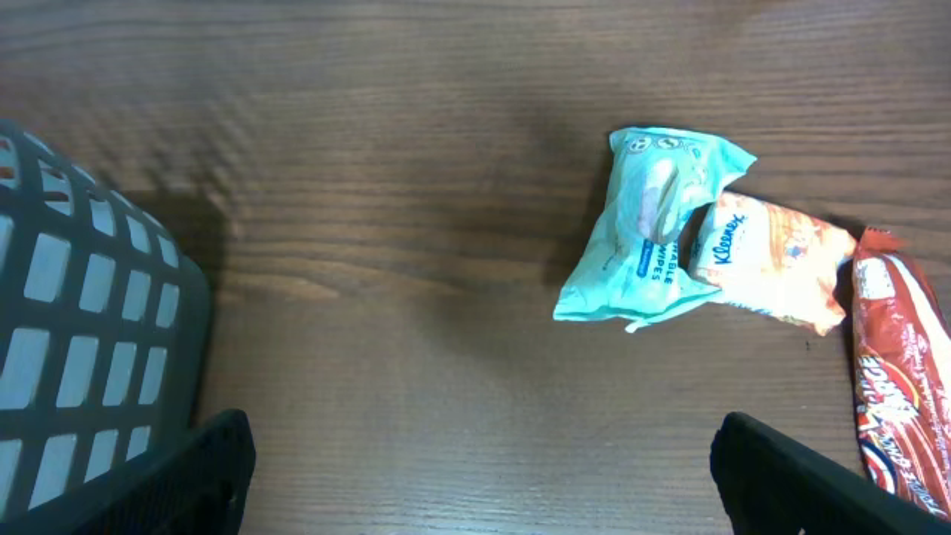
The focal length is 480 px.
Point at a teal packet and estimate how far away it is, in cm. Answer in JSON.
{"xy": [629, 283], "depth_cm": 22.6}
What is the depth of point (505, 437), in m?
0.254
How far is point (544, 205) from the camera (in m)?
0.284
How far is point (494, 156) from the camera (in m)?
0.294
